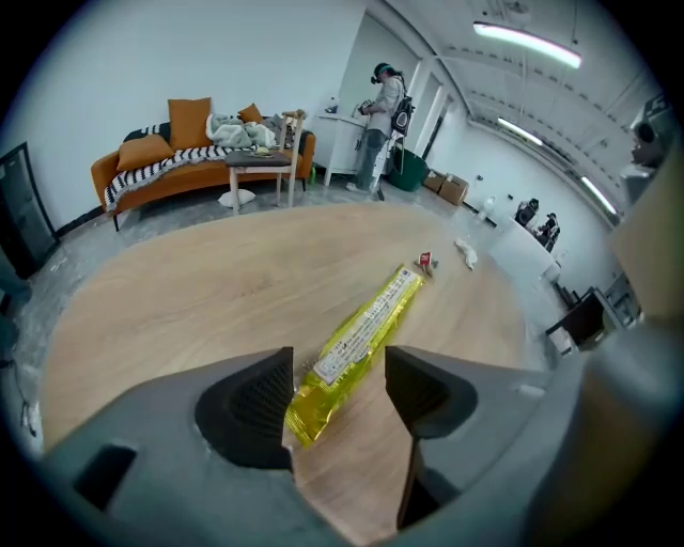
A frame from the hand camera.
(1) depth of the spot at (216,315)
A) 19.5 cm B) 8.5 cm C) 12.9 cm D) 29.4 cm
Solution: C
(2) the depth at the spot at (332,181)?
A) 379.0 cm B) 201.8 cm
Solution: B
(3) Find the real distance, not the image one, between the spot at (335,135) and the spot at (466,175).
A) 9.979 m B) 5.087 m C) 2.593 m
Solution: B
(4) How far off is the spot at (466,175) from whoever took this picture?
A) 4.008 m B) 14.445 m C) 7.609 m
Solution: A
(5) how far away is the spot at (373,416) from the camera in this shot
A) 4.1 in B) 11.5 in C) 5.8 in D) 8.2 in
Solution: A
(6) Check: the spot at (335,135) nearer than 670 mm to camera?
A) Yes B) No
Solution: B
